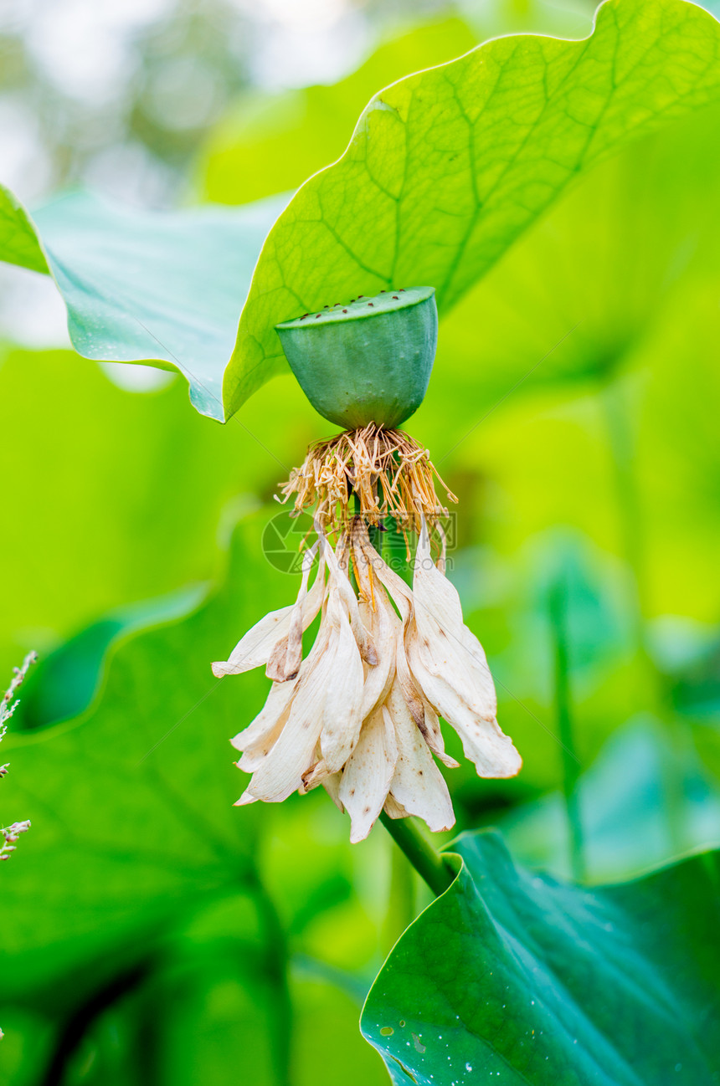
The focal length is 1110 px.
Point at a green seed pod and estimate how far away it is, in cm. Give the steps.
Position in the image: (365, 356)
Edges: (298, 380), (437, 329)
Size in the image = √((437 − 298)² + (380 − 329)²) = 148 px
Physical size ≈ 6.6 cm
Depth = focal length × physical size / size in the image = 1110 × 6.6 / 148 = 49.5 cm
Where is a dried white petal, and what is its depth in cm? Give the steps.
Position in the image: (455, 670)
Edges: (423, 527), (494, 775)
Size in the image = √((494 − 423)² + (775 − 527)²) = 258 px
Physical size ≈ 10.9 cm
Depth = focal length × physical size / size in the image = 1110 × 10.9 / 258 = 46.9 cm
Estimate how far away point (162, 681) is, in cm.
66.3
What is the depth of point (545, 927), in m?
0.60
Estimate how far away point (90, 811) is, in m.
0.66
